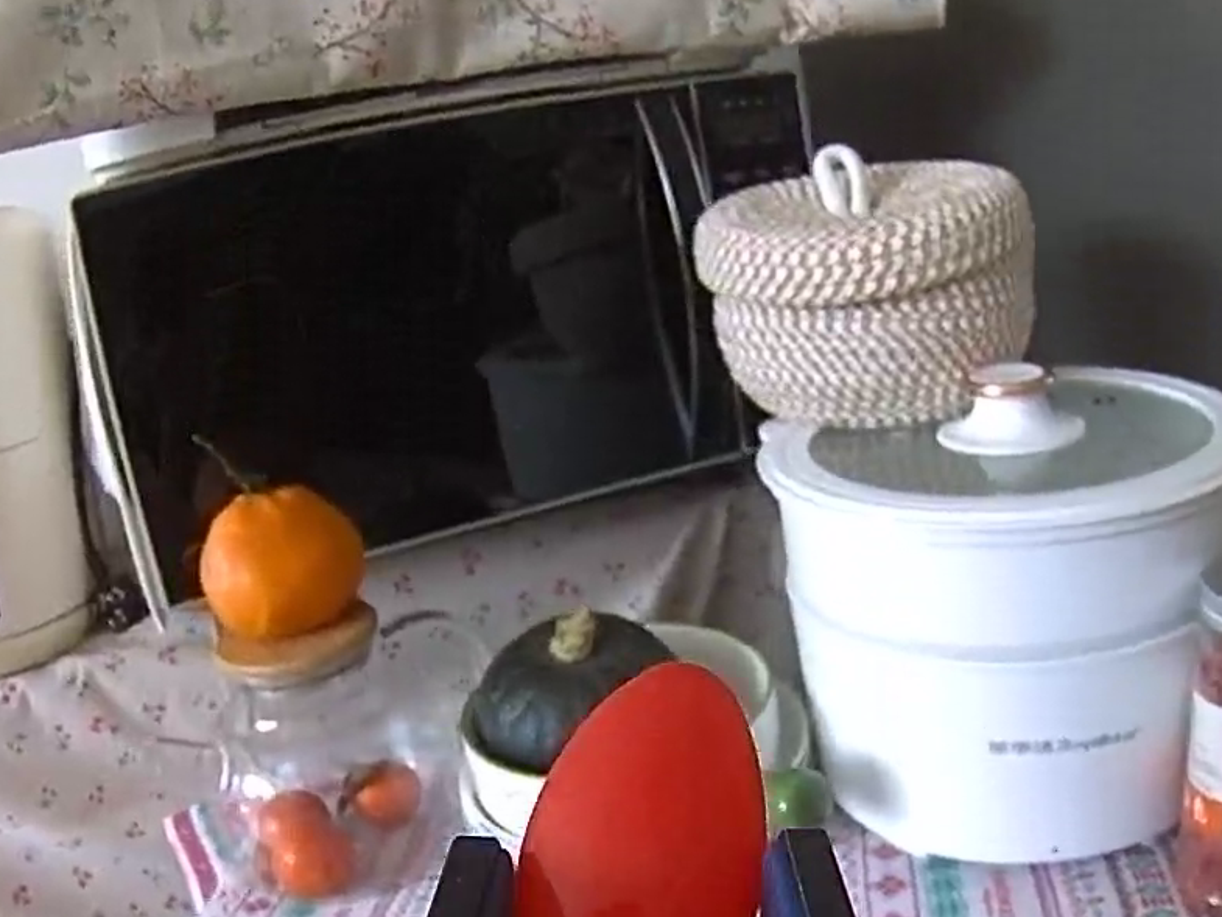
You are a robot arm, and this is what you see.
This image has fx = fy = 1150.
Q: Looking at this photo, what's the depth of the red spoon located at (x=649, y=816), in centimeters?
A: The red spoon located at (x=649, y=816) sits about 12 cm away.
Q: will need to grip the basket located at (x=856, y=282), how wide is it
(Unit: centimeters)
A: Close to 16 cm.
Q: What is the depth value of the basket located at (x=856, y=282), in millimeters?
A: About 493 mm.
